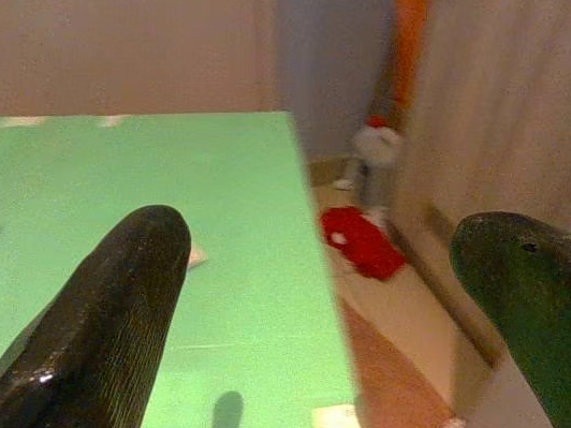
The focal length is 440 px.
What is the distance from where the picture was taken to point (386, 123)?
107.1 cm

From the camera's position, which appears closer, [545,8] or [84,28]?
[545,8]

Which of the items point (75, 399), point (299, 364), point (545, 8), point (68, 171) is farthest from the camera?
point (545, 8)

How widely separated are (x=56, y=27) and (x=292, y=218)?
0.775 metres

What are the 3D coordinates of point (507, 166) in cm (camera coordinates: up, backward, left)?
(7.8, -70.1, -36.5)

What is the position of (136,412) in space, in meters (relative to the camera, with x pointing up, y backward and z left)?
(-0.033, -0.074, 0.025)

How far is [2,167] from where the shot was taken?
18.59 inches

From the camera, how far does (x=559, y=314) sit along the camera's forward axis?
70 mm

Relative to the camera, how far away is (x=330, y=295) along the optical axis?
0.330 meters

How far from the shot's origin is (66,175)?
45.8 centimetres

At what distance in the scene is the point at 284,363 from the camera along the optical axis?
0.284 metres

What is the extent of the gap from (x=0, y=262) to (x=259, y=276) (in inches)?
8.17

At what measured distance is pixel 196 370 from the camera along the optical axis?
27.8 cm

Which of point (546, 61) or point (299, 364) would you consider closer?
point (299, 364)

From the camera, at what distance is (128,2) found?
34.60 inches

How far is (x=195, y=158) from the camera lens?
48.9cm

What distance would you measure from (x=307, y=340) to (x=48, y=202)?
0.943ft

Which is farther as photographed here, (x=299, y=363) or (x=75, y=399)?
(x=299, y=363)

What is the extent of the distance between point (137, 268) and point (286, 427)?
0.210 m

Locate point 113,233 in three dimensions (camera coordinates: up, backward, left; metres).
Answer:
(-0.004, -0.083, 0.033)

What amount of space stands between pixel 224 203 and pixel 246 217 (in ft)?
0.101

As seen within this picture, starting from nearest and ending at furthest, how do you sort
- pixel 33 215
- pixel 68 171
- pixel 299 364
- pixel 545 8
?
pixel 299 364 → pixel 33 215 → pixel 68 171 → pixel 545 8

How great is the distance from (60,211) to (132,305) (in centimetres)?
38.3
